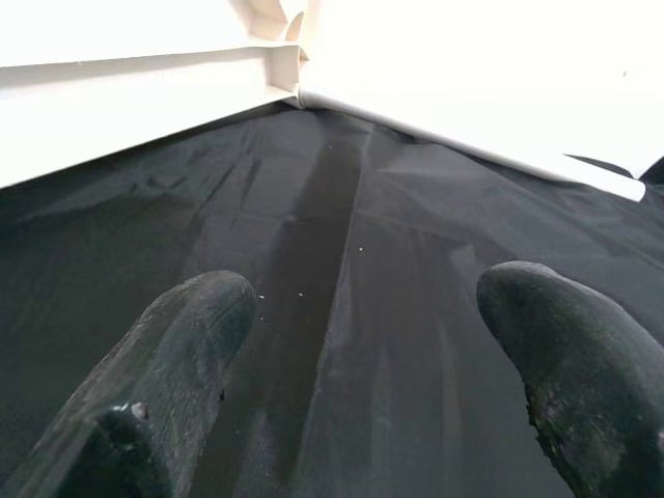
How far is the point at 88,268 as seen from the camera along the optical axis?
0.232 m

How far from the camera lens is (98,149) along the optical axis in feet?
0.948

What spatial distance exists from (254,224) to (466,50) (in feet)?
1.147

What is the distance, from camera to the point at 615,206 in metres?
0.399

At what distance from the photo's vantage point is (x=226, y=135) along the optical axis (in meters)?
0.399

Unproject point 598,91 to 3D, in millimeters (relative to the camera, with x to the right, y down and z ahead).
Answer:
(307, -174, 483)

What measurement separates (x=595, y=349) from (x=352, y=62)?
488 millimetres

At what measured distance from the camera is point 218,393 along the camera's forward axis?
80 mm

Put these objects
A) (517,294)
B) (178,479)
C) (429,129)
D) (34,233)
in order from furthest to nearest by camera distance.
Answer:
(429,129) > (34,233) > (517,294) > (178,479)

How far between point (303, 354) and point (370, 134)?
0.303 m

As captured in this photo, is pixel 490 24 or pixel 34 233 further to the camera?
pixel 490 24

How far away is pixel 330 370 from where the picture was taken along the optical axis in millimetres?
205

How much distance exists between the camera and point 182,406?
0.215 feet

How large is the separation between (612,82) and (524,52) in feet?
0.350

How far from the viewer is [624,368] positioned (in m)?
0.060

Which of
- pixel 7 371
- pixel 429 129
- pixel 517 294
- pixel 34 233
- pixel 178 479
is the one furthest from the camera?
pixel 429 129

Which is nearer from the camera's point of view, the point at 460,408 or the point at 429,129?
the point at 460,408

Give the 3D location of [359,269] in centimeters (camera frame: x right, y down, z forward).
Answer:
(1.7, 1.7, 26.7)

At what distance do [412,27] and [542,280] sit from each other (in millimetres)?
472

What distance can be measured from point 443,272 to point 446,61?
1.044ft

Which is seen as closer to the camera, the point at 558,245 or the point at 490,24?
the point at 558,245

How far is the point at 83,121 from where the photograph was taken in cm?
27.7

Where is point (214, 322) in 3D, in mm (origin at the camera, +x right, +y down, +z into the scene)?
(-22, 15, 77)
